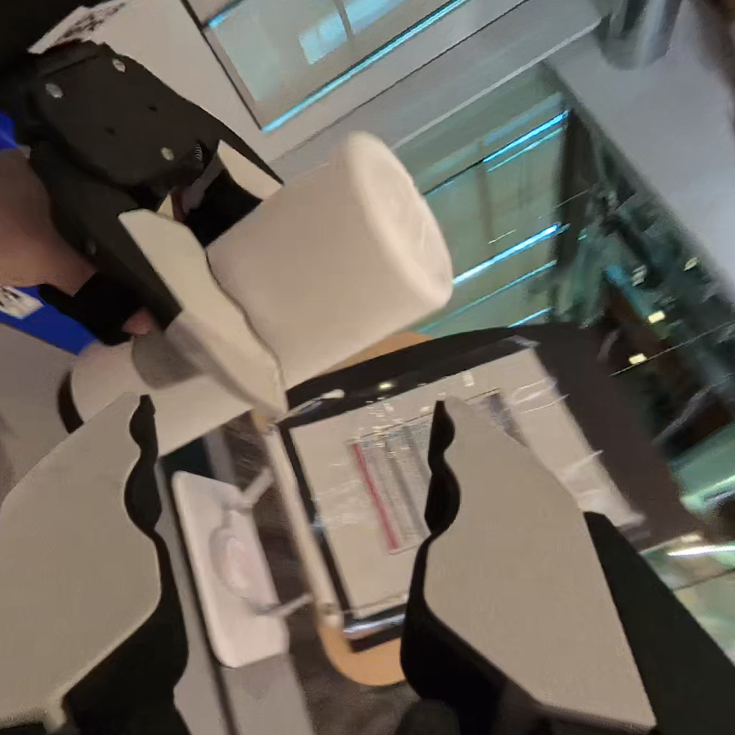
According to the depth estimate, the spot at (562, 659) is 0.07 m from the camera.
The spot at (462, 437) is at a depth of 0.11 m.
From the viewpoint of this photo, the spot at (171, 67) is 2.88 m away.
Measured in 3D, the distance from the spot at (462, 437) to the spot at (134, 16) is 3.22 m.
